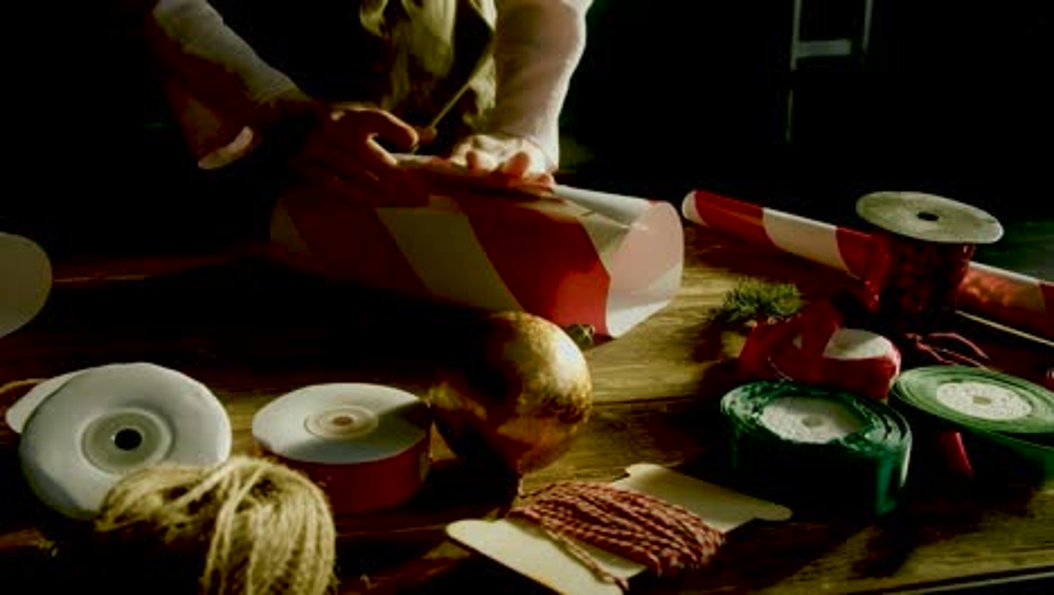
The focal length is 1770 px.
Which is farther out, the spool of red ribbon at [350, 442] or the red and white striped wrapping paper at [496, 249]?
red and white striped wrapping paper
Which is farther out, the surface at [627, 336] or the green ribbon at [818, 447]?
surface at [627, 336]
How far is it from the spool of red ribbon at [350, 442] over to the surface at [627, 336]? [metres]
0.329
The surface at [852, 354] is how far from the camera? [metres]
1.125
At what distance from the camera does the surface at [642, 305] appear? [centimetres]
131.2
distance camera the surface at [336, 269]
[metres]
1.352
